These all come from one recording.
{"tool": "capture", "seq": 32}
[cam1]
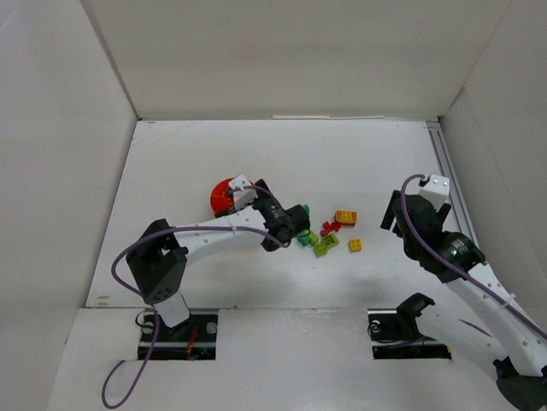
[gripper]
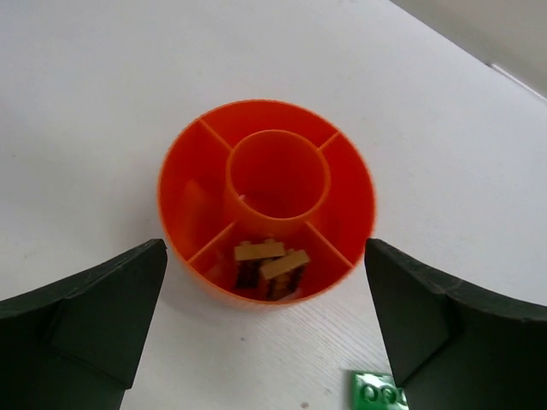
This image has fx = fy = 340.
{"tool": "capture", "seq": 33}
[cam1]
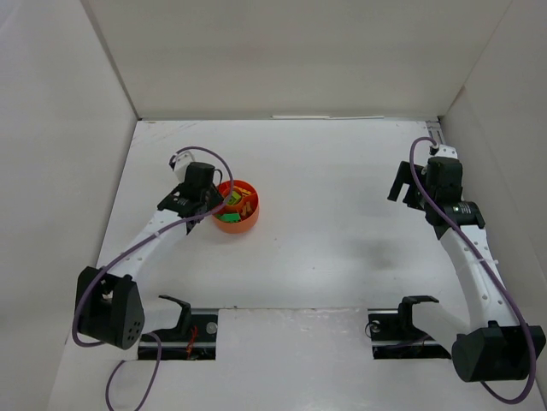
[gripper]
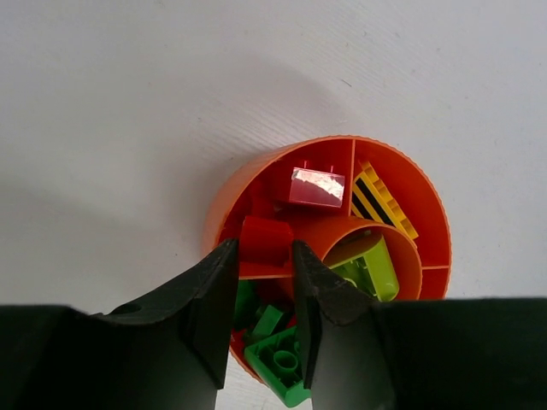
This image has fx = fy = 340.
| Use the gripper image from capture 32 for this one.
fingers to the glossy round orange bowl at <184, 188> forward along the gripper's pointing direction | 10.5 cm |
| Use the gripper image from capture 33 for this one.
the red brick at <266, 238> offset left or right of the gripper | right: 0.2 cm |
